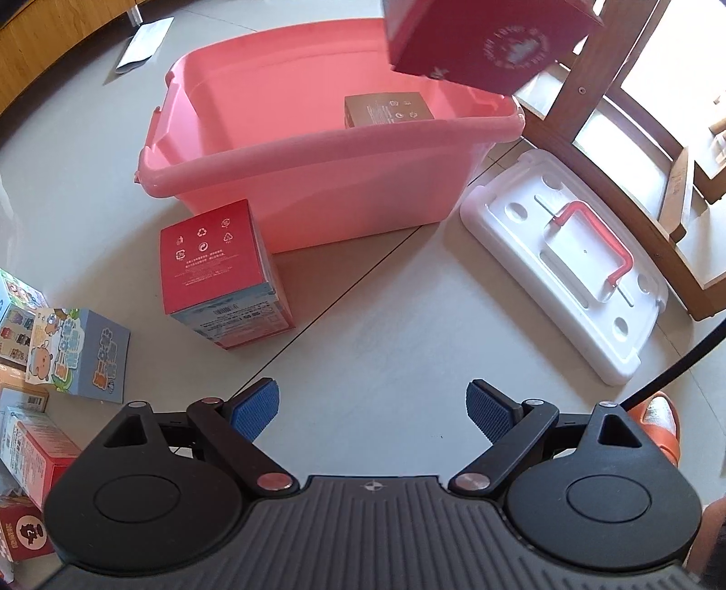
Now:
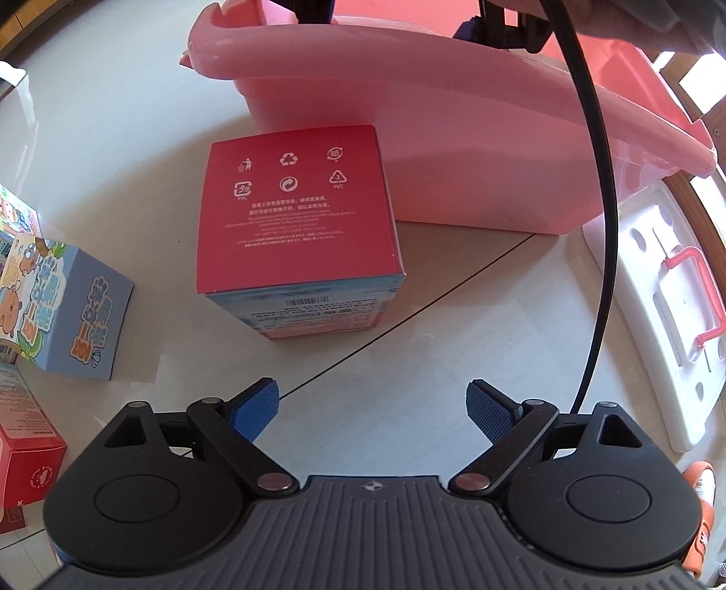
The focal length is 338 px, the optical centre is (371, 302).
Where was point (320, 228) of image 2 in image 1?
[221, 267]
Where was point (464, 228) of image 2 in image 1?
[353, 242]
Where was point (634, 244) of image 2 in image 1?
[513, 215]
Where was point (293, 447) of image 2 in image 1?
hidden
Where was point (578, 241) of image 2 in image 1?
[455, 225]
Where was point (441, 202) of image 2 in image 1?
[322, 229]
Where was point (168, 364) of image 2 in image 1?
[162, 382]
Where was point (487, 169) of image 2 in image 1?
[335, 200]
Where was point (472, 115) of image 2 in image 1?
[299, 175]
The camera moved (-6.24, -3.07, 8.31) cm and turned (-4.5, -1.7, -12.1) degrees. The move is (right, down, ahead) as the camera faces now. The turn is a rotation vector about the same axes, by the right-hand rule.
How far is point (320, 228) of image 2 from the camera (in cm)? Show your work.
In image 1: (221, 267)
Lens distortion: too large to triangulate
Estimated depth ≈ 11.2 cm
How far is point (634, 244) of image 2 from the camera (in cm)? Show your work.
In image 1: (513, 215)
Lens distortion: too large to triangulate
Estimated depth ≈ 23.9 cm
